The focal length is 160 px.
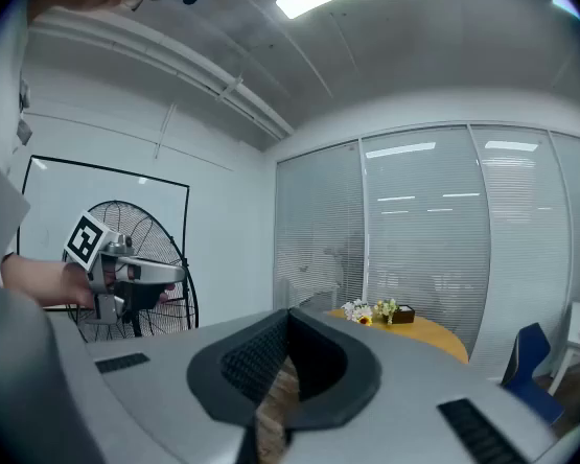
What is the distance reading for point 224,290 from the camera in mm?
1707

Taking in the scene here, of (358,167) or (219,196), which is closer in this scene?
(358,167)

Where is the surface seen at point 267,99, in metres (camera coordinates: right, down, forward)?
(-0.352, -1.992, 1.977)

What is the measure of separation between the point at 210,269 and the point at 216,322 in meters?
0.642

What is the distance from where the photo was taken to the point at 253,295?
2055 millimetres

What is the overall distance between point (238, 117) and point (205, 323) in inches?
105.18

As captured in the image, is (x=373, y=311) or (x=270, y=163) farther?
(x=270, y=163)

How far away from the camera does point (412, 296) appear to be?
43.70 inches

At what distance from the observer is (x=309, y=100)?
1864 millimetres

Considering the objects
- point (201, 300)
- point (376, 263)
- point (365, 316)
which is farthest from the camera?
point (201, 300)

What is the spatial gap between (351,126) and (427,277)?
170.2cm

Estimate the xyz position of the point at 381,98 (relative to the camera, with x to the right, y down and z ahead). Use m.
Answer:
(1.025, -1.509, 1.318)

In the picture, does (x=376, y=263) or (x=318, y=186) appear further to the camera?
(x=318, y=186)

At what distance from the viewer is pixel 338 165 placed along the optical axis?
1613 mm

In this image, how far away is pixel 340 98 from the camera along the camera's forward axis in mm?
1608

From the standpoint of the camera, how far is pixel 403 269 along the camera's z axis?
1.179m

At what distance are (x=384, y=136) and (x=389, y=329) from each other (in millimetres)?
1723

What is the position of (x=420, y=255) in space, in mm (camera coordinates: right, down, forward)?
(1109, 196, 1106)

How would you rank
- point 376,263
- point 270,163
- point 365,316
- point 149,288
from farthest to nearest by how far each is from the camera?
point 270,163, point 376,263, point 365,316, point 149,288

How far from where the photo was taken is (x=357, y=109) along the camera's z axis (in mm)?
1481

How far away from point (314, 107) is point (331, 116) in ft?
1.209

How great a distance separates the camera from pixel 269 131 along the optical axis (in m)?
1.932

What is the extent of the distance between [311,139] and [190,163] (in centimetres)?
142.9
